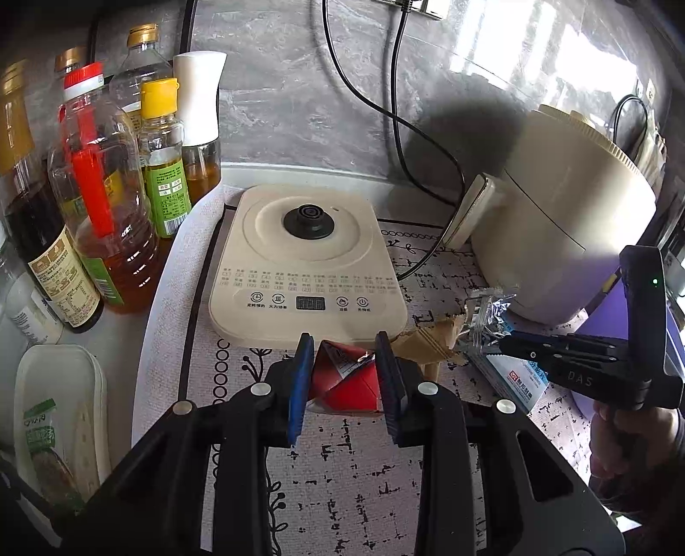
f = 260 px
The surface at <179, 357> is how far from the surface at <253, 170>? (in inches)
The real-world distance between the surface at <253, 170> and the surface at <179, 357> is approximately 9.8 inches.
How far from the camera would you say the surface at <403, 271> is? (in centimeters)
The surface at <403, 271> appears at a camera distance of 30.8 centimeters.
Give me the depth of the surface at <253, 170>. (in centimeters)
The surface at <253, 170> sits 31.6 centimeters from the camera.
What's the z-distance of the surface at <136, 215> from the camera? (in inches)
The range from the camera to the surface at <136, 215> is 6.2 inches.
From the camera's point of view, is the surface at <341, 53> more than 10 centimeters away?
Yes.
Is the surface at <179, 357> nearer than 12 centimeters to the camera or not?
No.
